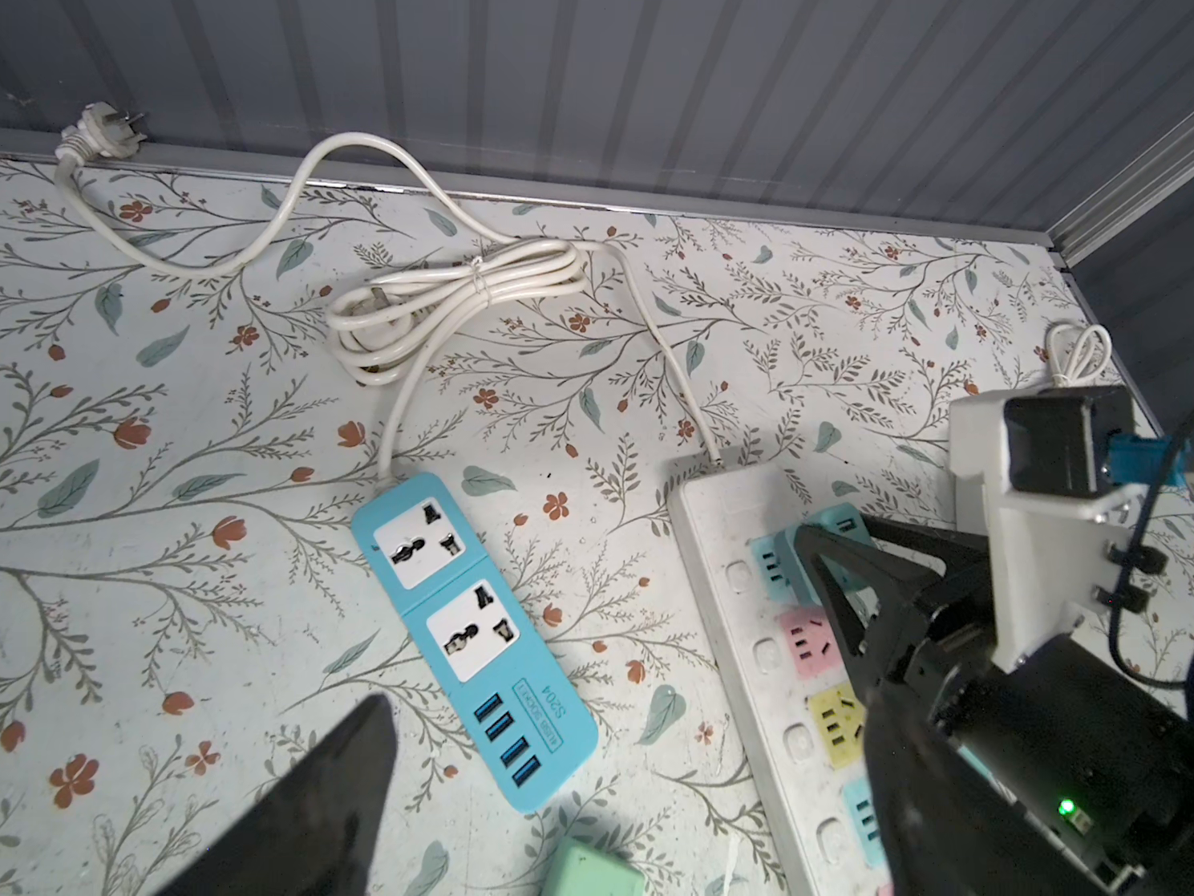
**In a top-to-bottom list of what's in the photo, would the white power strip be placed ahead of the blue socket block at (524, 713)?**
yes

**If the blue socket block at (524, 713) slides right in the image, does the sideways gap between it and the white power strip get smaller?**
yes

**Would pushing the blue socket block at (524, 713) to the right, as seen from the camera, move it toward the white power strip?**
yes

